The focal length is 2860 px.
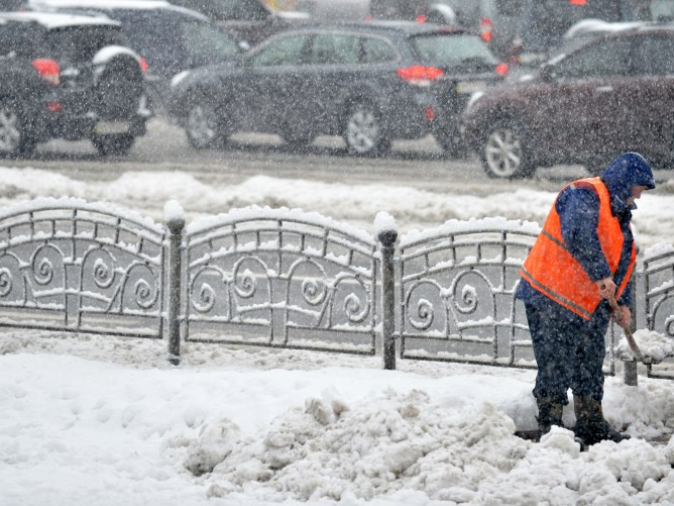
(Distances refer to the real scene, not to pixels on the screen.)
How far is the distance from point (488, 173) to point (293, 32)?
696cm

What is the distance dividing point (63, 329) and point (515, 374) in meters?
3.16

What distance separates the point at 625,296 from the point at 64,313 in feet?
18.2

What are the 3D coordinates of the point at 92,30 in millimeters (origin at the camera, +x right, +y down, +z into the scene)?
(-3311, -3004, 38745)

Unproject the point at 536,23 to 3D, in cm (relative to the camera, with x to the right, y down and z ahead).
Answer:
(373, -428, 5354)

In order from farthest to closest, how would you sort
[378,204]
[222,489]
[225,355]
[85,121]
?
[85,121], [378,204], [225,355], [222,489]

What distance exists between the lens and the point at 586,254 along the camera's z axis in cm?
1337

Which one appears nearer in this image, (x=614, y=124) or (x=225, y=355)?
(x=225, y=355)

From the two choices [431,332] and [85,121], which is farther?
[85,121]

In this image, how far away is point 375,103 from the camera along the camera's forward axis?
37.7 m

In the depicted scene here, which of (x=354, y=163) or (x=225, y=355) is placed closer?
(x=225, y=355)

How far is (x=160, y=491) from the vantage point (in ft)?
40.8

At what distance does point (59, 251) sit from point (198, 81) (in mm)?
22649

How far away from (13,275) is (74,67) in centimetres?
1445

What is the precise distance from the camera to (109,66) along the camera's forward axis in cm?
3809

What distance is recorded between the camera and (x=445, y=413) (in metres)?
13.1

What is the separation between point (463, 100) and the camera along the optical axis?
37.0m

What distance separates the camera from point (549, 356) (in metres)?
14.0

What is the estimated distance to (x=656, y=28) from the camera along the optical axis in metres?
33.3

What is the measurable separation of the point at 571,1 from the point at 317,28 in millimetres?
15143

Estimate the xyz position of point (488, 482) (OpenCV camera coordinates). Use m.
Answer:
(0.63, 0.96, 11.96)

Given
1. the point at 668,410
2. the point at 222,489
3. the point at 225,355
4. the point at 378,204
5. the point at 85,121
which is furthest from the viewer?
the point at 85,121

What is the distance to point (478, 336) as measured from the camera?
1694 centimetres
